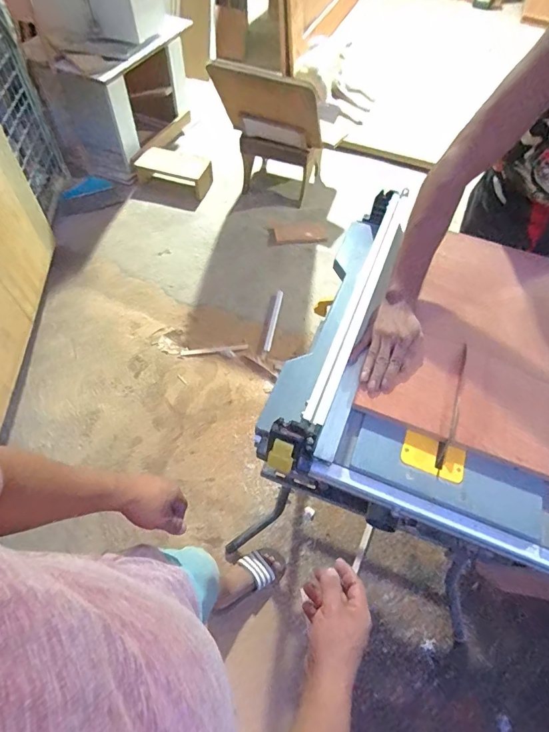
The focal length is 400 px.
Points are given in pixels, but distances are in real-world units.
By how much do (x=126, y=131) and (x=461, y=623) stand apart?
7.873 ft

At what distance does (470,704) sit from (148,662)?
1.287m

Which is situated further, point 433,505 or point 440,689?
point 440,689

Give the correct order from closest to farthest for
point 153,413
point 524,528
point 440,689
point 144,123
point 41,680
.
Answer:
1. point 41,680
2. point 524,528
3. point 440,689
4. point 153,413
5. point 144,123

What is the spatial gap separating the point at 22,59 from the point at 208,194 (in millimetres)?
850

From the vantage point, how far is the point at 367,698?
43.99 inches

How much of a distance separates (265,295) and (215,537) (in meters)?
1.037

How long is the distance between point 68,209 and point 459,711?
2563 mm

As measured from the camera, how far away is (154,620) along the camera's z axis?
326 millimetres

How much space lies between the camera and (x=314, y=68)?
7.647 feet

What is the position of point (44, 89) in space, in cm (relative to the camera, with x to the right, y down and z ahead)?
(-97.9, -117.5, 168.4)

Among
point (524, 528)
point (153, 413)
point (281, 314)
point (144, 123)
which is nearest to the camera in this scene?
point (524, 528)

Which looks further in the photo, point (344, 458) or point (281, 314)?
point (281, 314)

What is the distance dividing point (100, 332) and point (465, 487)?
1.702m

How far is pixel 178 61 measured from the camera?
7.224 feet

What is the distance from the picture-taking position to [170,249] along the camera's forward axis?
1880mm

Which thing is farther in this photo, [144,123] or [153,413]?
[144,123]

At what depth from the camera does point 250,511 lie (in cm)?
138.5

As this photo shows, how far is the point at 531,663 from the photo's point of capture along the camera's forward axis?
115.9cm

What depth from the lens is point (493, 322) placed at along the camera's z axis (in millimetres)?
724

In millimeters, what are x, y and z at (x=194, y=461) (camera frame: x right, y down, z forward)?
(-294, 353, 1462)

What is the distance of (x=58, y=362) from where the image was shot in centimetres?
183.5

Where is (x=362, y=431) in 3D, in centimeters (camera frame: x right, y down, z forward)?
(14.2, 10.4, 63.6)
